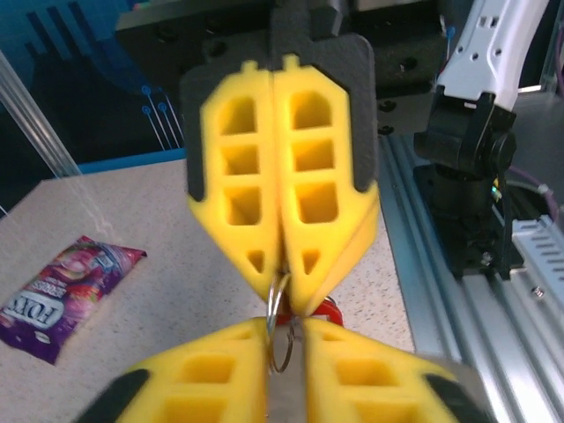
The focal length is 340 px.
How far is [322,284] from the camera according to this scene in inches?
3.42

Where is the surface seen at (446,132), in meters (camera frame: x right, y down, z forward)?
(0.160, -0.076, 0.332)

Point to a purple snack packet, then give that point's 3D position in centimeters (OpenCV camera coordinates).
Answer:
[63,294], at (-26.7, 10.2, 41.4)

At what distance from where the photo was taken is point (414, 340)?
0.313 m

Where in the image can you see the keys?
(329, 312)

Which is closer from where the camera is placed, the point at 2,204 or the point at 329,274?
the point at 329,274

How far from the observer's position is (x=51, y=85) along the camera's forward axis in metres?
0.694

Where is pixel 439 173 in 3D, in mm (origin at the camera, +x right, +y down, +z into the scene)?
(177, -43, 385)

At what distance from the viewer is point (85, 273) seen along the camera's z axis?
1.425ft

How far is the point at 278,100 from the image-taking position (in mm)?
88

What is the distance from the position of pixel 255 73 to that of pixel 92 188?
2.291ft

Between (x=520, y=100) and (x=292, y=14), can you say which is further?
(x=520, y=100)

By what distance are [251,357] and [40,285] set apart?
0.475m

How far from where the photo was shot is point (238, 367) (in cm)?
6.7

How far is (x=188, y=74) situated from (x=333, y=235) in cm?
6.0

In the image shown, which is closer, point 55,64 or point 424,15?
point 424,15

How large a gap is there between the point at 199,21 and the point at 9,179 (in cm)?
78.5

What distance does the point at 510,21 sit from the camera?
29.3cm

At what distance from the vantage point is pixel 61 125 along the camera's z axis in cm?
75.3
